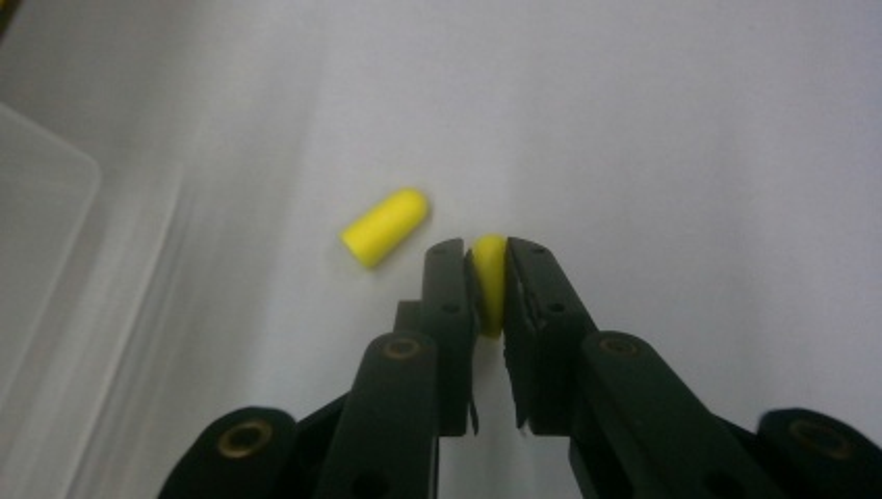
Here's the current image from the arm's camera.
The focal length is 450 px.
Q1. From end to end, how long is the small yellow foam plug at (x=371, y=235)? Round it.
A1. ~1 inch

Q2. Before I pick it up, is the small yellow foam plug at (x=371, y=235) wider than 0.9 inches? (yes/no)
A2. no

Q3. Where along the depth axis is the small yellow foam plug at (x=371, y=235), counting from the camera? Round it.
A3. ~5 inches

